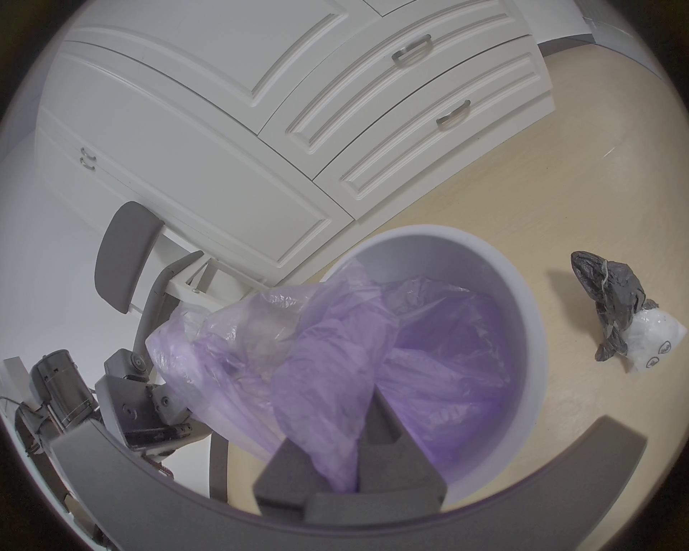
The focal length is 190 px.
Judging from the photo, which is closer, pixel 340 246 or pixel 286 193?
pixel 286 193

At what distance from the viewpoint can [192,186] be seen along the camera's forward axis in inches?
16.66

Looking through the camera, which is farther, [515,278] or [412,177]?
[412,177]

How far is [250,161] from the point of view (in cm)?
40.6

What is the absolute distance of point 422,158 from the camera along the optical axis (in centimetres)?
42.1

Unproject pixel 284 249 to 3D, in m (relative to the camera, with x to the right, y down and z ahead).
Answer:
(-0.217, -0.095, 0.647)

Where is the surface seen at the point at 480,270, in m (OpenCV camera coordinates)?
(0.092, -0.004, 0.110)

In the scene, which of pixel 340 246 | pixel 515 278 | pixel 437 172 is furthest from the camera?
pixel 340 246

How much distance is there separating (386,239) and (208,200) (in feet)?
1.900

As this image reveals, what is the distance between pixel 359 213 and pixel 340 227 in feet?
0.253

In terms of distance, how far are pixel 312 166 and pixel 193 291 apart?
1.306 ft

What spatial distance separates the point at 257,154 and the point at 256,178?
0.070 metres

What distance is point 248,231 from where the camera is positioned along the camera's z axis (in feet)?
1.885

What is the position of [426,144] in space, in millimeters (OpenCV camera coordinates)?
(211, -340, 394)

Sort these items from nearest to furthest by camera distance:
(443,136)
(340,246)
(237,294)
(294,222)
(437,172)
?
(443,136) < (437,172) < (294,222) < (340,246) < (237,294)

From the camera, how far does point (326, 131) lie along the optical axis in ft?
1.210

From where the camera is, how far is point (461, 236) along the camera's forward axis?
0.382 feet

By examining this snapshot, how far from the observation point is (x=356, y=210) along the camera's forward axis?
0.545 meters

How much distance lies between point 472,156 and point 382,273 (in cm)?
52.4

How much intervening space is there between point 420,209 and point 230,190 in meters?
0.558

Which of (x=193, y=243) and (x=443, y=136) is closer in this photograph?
(x=443, y=136)

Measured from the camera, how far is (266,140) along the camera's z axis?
0.369 m

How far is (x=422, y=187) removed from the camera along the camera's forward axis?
0.499 metres
